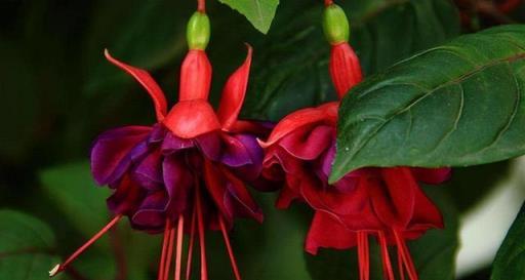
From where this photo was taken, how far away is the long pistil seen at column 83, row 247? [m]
The depth is 0.358 m.

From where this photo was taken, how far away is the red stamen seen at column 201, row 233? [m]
The depth is 0.362 m.

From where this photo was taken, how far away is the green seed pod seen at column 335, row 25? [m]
The depth is 0.370 m.

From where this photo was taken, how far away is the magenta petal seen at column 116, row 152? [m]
The depth is 0.361 m.

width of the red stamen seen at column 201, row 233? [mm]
Approximately 1 mm.

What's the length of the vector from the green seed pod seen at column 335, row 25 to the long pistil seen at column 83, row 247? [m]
roughly 0.081 m

